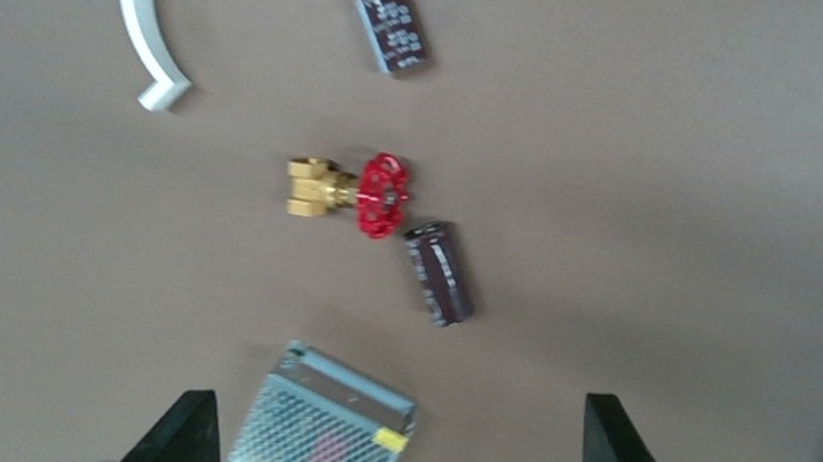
Prompt: From where the fingers are now, what move reaches the dark brown cylindrical electrolytic capacitor located at <429, 241>? Give all three directions.
Response: Right: 0.003 meters; up: 0.012 meters; forward: 0.225 meters

Prompt: From where the fingers are now, what move reaches the red valve wheel? Give all three directions.
Response: Left: 0.023 meters; up: 0.043 meters; forward: 0.204 meters

